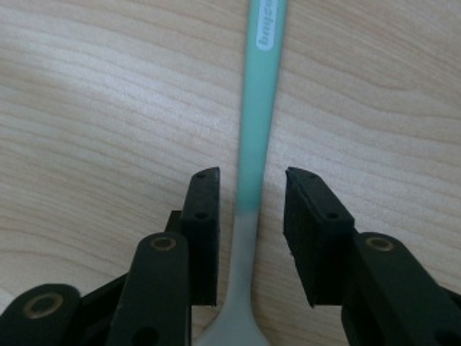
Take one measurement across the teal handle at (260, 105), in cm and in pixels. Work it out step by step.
Real size: about 1.2 cm
Opposite edges: (243, 104), (273, 107)
Size in the image = sqrt((273 - 243)^2 + (107 - 104)^2) = 30 px
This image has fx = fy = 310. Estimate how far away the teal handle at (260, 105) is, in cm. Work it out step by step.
Distance = focal length * real size / size in the image = 310 * 1.2 / 30 = 12.4 cm
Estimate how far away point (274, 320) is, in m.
0.13
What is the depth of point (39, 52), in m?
0.13
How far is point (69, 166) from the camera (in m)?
0.13
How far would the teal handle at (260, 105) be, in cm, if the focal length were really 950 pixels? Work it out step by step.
Distance = focal length * real size / size in the image = 950 * 1.2 / 30 = 38.0 cm
